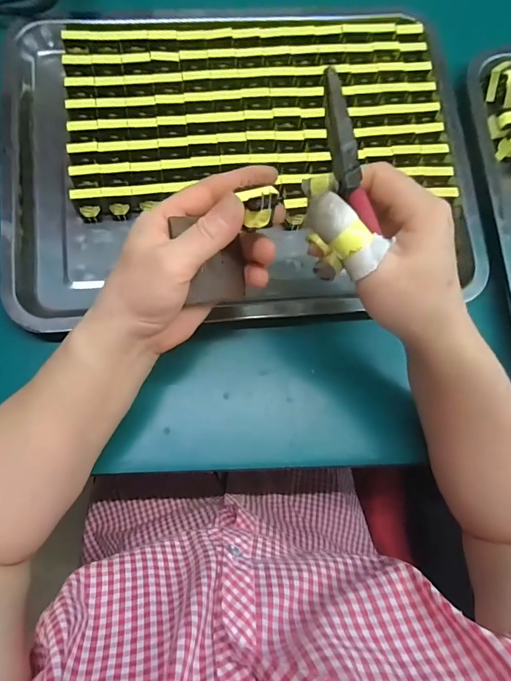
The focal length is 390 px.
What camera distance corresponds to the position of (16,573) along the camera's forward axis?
9.00 inches

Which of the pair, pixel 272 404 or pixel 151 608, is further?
pixel 272 404

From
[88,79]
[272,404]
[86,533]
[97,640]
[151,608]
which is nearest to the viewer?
[97,640]

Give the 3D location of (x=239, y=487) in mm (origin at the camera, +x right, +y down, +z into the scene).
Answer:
(-22, 188, 477)

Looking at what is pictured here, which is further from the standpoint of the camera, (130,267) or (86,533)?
(86,533)

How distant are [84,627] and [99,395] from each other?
0.438 feet

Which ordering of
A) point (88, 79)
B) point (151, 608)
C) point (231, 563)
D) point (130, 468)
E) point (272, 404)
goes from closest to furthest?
point (151, 608) → point (231, 563) → point (130, 468) → point (272, 404) → point (88, 79)

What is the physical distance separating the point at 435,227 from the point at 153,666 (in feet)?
0.909

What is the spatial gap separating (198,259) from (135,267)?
1.36 inches

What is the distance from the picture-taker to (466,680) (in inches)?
7.40

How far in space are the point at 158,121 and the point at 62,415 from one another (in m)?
0.261

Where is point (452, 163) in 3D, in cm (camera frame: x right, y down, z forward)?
(16.6, -14.9, 37.8)

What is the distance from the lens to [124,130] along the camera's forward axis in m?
0.346

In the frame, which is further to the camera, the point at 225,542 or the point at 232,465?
the point at 232,465

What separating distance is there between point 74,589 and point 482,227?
16.41 inches

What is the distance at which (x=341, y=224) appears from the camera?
8.74 inches

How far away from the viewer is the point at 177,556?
26.2cm

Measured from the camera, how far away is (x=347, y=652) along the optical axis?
0.187 meters

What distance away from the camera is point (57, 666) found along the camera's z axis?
155 mm

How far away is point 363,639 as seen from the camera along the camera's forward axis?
200 millimetres

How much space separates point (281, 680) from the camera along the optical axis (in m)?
0.164

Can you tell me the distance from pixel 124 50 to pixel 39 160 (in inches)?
4.85

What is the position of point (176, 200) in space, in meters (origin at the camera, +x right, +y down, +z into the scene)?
(-0.047, -0.080, 0.238)
